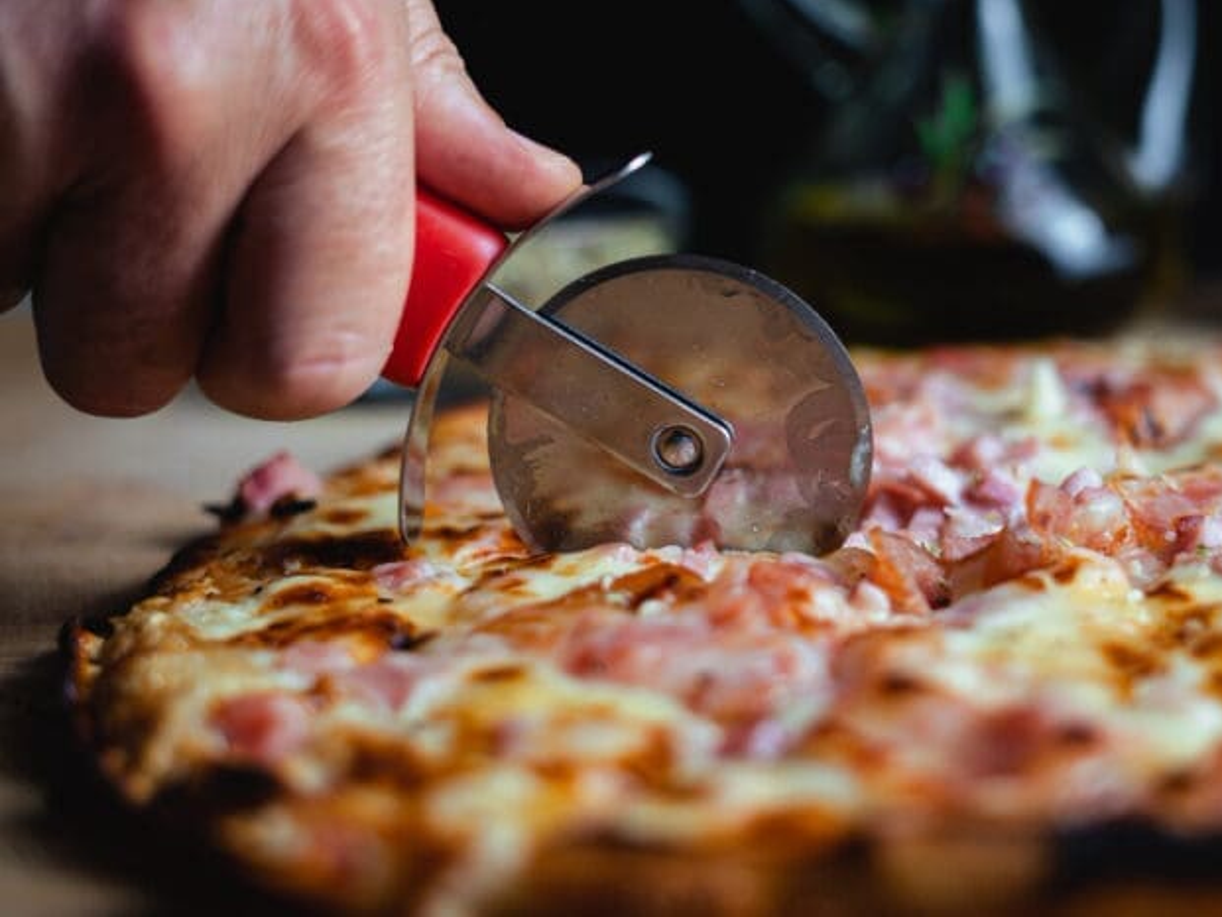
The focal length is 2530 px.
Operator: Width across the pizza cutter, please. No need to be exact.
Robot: 7 centimetres
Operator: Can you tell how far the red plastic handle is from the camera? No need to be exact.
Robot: 43 centimetres
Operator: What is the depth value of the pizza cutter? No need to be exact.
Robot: 45 centimetres
